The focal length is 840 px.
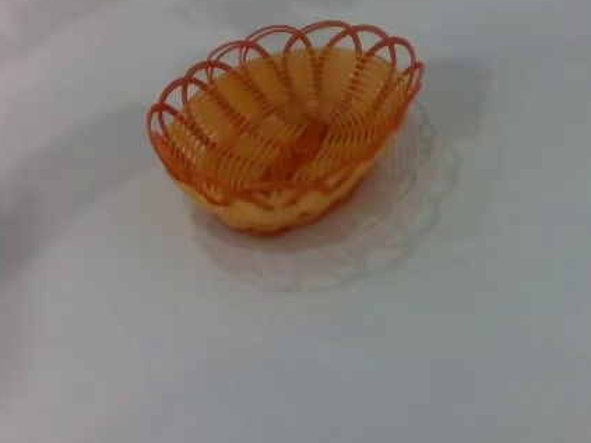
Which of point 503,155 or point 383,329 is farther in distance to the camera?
point 503,155

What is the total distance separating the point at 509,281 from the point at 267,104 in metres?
0.175

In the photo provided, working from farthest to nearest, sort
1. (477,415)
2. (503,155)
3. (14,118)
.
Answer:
1. (14,118)
2. (503,155)
3. (477,415)

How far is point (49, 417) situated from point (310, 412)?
0.312 feet

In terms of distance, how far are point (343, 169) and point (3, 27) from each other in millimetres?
375

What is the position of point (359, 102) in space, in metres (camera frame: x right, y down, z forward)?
(0.034, -0.063, 0.449)

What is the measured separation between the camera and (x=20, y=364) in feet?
1.102

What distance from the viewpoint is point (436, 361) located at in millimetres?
321

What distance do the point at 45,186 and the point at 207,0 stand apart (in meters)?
0.268

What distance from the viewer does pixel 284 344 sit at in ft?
1.095

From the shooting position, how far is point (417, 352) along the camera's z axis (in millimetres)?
325

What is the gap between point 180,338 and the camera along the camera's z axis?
341 millimetres

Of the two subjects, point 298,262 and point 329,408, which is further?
point 298,262

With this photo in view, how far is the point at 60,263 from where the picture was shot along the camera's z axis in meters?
0.387

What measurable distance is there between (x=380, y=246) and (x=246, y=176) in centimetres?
8.7

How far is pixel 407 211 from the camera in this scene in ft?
1.321

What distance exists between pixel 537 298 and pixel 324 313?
0.087 metres

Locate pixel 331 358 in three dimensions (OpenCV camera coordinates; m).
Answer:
(0.014, 0.053, 0.326)

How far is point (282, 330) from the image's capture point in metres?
0.341

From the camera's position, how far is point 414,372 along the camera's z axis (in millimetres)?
317

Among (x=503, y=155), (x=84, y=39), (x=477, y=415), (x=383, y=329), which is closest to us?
(x=477, y=415)

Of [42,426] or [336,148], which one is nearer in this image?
[42,426]

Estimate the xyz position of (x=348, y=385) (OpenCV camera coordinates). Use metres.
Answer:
(0.020, 0.060, 0.314)
